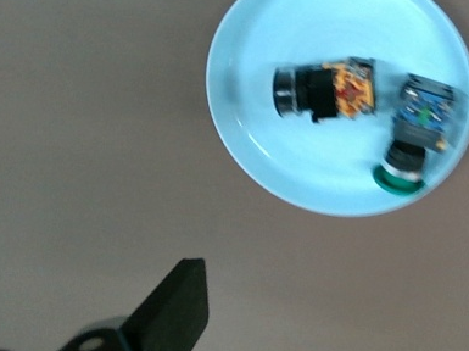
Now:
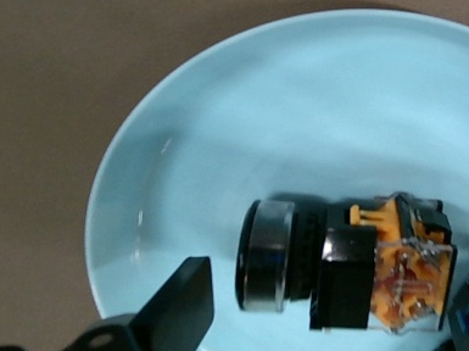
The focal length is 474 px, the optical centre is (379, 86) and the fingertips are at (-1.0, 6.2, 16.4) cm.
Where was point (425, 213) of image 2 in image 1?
[361, 60]
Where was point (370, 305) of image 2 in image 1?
[336, 104]
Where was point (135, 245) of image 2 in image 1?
[231, 107]
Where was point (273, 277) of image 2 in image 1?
[289, 98]
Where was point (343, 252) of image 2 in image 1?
[318, 80]
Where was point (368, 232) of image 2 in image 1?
[328, 69]
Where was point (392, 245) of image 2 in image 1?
[341, 72]
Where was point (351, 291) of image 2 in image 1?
[325, 98]
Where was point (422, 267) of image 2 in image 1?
[358, 82]
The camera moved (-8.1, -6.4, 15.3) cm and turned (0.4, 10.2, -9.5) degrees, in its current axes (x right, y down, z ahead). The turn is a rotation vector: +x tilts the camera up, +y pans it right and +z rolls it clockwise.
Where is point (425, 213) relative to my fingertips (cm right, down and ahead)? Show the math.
In image 1: (361, 60)
Lens distortion: small
Corrected for the turn = (361, 60) rotated by (-0.4, -10.2, 9.5) degrees = (280, 53)
Disparity in y = 53 - 213 = -160 px
Pixels from centre = 53 - 86 = -33 px
Depth = (focal length * move down - pixels from centre * move ahead) / disparity = (474 * (-6.4) - (-33) * 15.3) / (-160) = (-3033.6 - (-504.9)) / (-160) = -2528.7 / (-160) = 15.8 cm
Right of the camera = (x - centre x) * depth / focal length = (425 - 379) * 15.8 / 474 = 1.5 cm
Down from the camera = (y - centre y) * depth / focal length = (213 - 86) * 15.8 / 474 = 4.2 cm
From the fingertips = (right, down, depth) - fingertips = (1.5, 4.2, 15.8) - (-1.0, 6.2, 16.4) = (2.5, -2.0, -0.6) cm
If I closed now, would that point be between the fingertips? no
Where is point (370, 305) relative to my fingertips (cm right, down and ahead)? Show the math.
In image 1: (336, 104)
Lens distortion: small
Corrected for the turn = (336, 104) rotated by (-0.4, -10.2, 9.5) degrees = (246, 93)
Disparity in y = 93 - 305 = -212 px
Pixels from centre = 93 - 86 = 7 px
Depth = (focal length * move down - pixels from centre * move ahead) / disparity = (474 * (-6.4) - 7 * 15.3) / (-212) = (-3033.6 - 107.1) / (-212) = -3140.7 / (-212) = 14.8 cm
Right of the camera = (x - centre x) * depth / focal length = (370 - 379) * 14.8 / 474 = -0.3 cm
Down from the camera = (y - centre y) * depth / focal length = (305 - 86) * 14.8 / 474 = 6.8 cm
From the fingertips = (right, down, depth) - fingertips = (-0.3, 6.8, 14.8) - (-1.0, 6.2, 16.4) = (0.7, 0.6, -1.6) cm
If I closed now, would that point be between the fingertips? yes
